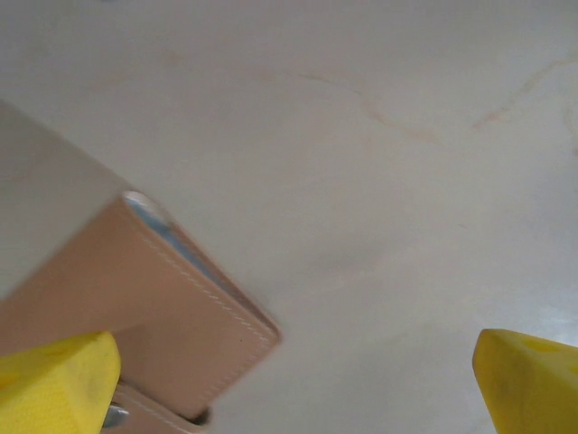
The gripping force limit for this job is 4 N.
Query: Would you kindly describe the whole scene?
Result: A tan, leather-like item with stitched edges, resembling a wallet or card holder, lies on a pale surface with faint veins. Two yellow gripper fingers reach in from the lower left and lower right, and the view is slightly blurry.
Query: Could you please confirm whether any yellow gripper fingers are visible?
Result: Yes, yellow gripper fingers are visible.
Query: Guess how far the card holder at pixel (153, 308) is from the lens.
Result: Roughly 11.0 cm.
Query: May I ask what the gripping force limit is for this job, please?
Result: 4 N
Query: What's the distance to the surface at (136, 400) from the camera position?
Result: Estimated at 11.5 cm.
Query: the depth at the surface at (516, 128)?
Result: Close to 13.0 cm.
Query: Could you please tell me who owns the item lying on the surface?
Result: Can't tell from the photo.
